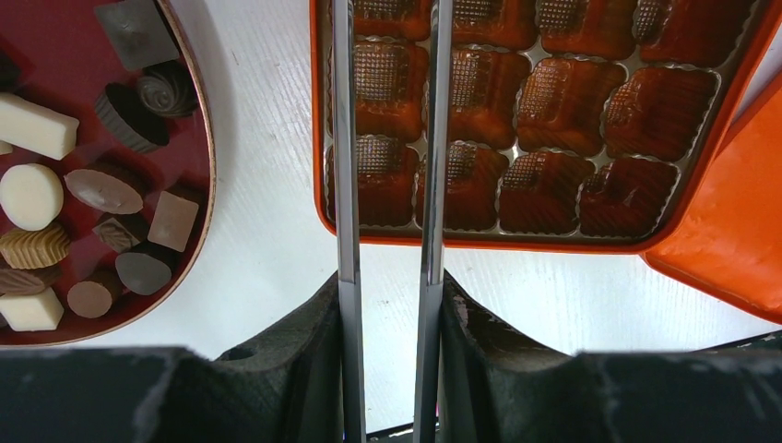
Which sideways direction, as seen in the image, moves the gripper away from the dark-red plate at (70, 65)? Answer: right
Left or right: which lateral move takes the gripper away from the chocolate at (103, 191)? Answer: right
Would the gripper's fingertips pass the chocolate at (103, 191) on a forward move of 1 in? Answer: no
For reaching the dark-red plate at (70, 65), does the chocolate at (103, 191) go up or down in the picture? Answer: up
